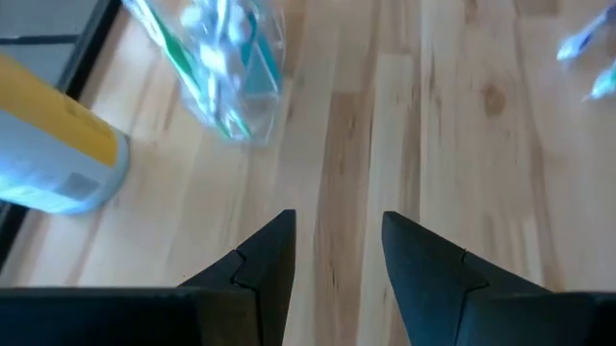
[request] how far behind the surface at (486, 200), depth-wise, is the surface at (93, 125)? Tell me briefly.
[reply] Looks like 4.2 cm.
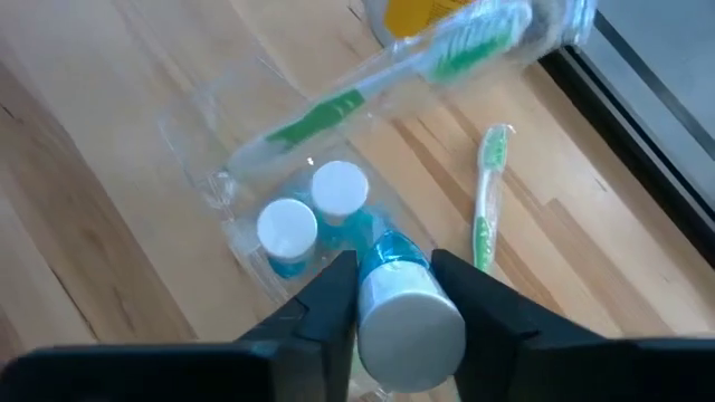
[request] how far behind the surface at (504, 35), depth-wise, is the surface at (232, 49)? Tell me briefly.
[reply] Looks like 15.6 cm.
